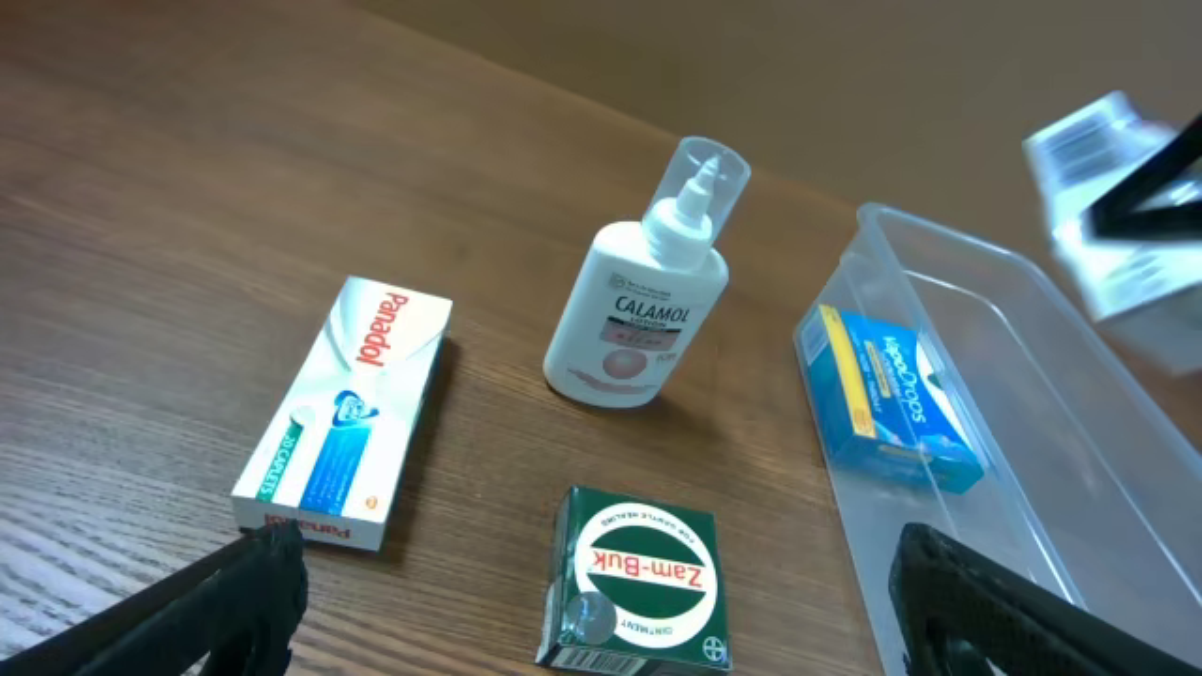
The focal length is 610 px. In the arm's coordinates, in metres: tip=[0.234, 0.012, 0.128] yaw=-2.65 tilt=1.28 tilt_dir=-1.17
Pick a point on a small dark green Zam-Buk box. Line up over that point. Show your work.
Small dark green Zam-Buk box: pixel (635, 603)
Going straight down, the gripper lands: below the image
Gap right in the image ≈ 0.054 m
Gap up in the image ≈ 0.047 m
Image right, in the arm's axes = (cos(yaw), sin(yaw)) = (cos(-2.65), sin(-2.65)) = (-0.882, -0.472)
Image up, in the arm's axes = (-sin(yaw), cos(yaw)) = (0.472, -0.882)
Move = gap right · image right + gap up · image up = 0.054 · (-0.882, -0.472) + 0.047 · (0.472, -0.882) = (-0.025, -0.067) m
Goal = tip + move = (0.234, 0.012) + (-0.025, -0.067) = (0.209, -0.055) m
Distance to move = √((-0.025)² + (-0.067)²) = 0.072 m
Lined up already (within 0.02 m)? 0.072 ≥ 0.02, so no
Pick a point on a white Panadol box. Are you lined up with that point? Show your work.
White Panadol box: pixel (320, 479)
Going straight down, the gripper lands: below the image
Gap right in the image ≈ -0.063 m
Gap up in the image ≈ 0.075 m
Image right, in the arm's axes = (cos(yaw), sin(yaw)) = (cos(-2.65), sin(-2.65)) = (-0.882, -0.472)
Image up, in the arm's axes = (-sin(yaw), cos(yaw)) = (0.472, -0.882)
Move = gap right · image right + gap up · image up = -0.063 · (-0.882, -0.472) + 0.075 · (0.472, -0.882) = (0.091, -0.036) m
Goal = tip + move = (0.234, 0.012) + (0.091, -0.036) = (0.325, -0.024) m
Distance to move = √(0.091² + (-0.036)²) = 0.098 m
Lined up (within 0.02 m)? 0.098 ≥ 0.02, so no
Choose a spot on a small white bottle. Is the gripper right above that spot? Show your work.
Small white bottle: pixel (652, 278)
Going straight down, the gripper lands: below the image
Gap right in the image ≈ 0.040 m
Gap up in the image ≈ 0.153 m
Image right, in the arm's axes = (cos(yaw), sin(yaw)) = (cos(-2.65), sin(-2.65)) = (-0.882, -0.472)
Image up, in the arm's axes = (-sin(yaw), cos(yaw)) = (0.472, -0.882)
Move = gap right · image right + gap up · image up = 0.040 · (-0.882, -0.472) + 0.153 · (0.472, -0.882) = (0.037, -0.154) m
Goal = tip + move = (0.234, 0.012) + (0.037, -0.154) = (0.271, -0.142) m
Distance to move = √(0.037² + (-0.154)²) = 0.158 m
Lined up (within 0.02 m)? 0.158 ≥ 0.02, so no
